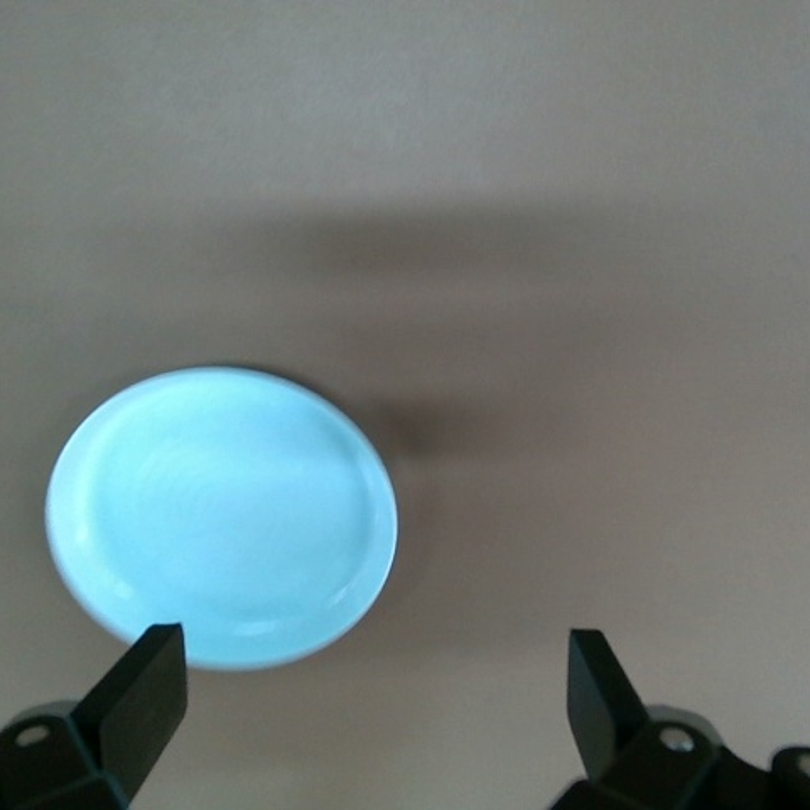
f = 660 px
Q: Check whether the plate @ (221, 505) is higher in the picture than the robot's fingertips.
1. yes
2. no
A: 1
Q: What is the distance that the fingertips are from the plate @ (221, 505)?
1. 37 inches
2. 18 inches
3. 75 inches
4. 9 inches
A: 4
